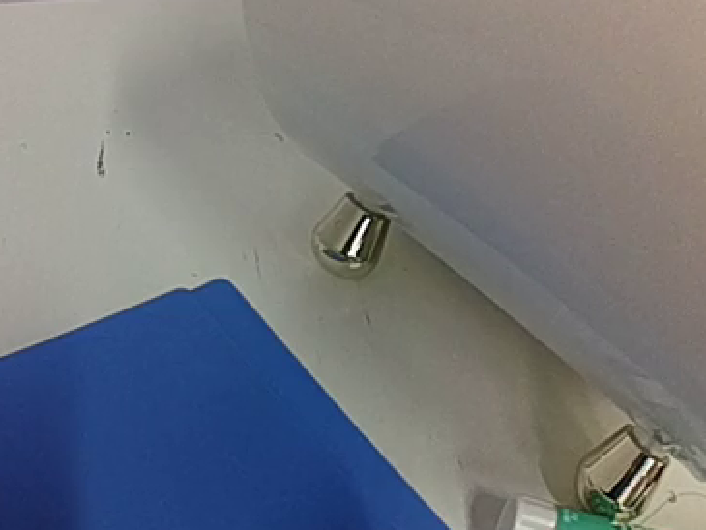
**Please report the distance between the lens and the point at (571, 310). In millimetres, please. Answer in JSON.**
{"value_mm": 136}

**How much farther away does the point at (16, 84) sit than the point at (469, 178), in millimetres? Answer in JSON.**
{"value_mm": 169}

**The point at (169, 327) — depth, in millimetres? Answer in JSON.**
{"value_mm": 211}

